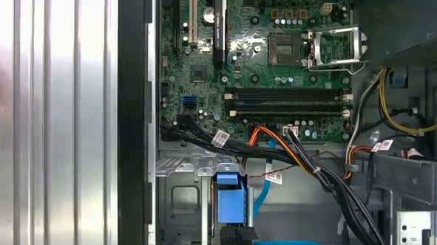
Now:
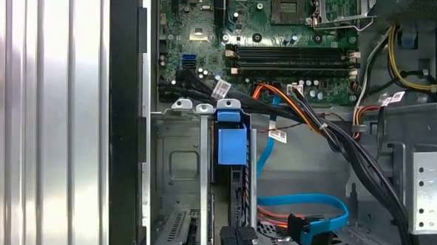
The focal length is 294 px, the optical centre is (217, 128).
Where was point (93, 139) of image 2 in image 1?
[98, 175]
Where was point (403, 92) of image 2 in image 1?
[391, 140]
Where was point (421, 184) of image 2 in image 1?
[403, 240]
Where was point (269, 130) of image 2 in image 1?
[265, 173]
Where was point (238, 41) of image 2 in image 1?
[236, 82]
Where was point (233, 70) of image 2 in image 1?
[232, 112]
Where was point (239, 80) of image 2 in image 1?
[238, 119]
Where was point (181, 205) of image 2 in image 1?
[182, 237]
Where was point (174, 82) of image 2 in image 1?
[175, 123]
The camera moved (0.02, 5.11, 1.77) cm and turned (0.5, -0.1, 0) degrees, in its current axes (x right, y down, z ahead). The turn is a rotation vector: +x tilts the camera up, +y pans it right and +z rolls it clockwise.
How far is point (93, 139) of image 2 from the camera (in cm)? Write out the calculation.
Match in image 1: (98, 175)
Lens distortion: small
Corrected for the turn = (98, 175) rotated by (-0.5, 0.1, 0) degrees = (98, 178)
Disparity in y = 178 − 139 = 39 px
Pixels from centre = 178 − 128 = 50 px
Depth = (focal length × move down − pixels from centre × move ahead) ÷ disparity = (294 × 5.11 − 50 × 1.77) ÷ 39 = (1502.34 − 88.5) ÷ 39 = 1413.84 ÷ 39 = 36.3 cm
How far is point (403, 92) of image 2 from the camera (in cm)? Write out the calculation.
Match in image 1: (391, 140)
Lens distortion: small
Corrected for the turn = (391, 140) rotated by (-0.5, 0.1, 0) degrees = (392, 143)
Disparity in y = 143 − 92 = 51 px
Pixels from centre = 143 − 128 = 15 px
Depth = (focal length × move down − pixels from centre × move ahead) ÷ disparity = (294 × 5.11 − 15 × 1.77) ÷ 51 = (1502.34 − 26.55) ÷ 51 = 1475.79 ÷ 51 = 28.9 cm
